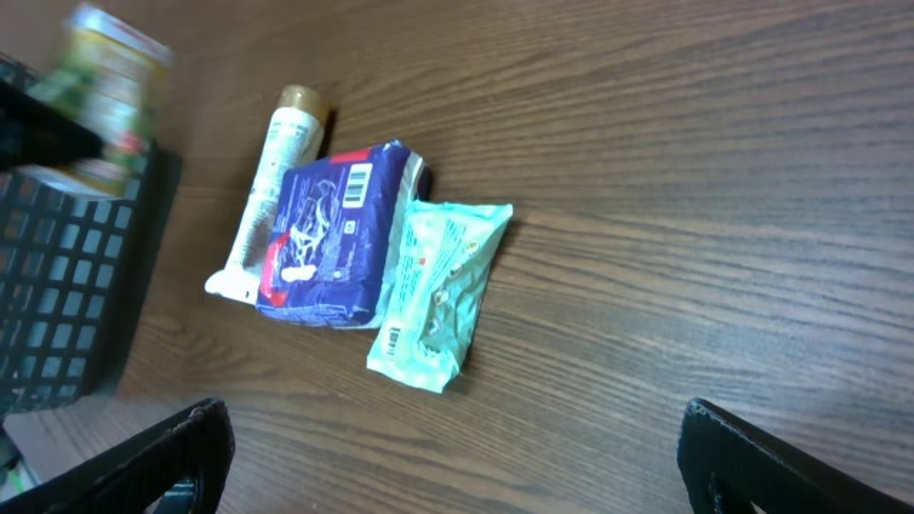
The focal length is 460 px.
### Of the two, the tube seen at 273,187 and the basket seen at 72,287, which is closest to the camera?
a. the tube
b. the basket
a

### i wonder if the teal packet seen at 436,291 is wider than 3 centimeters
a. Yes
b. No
a

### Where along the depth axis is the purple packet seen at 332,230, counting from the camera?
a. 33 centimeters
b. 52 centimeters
a

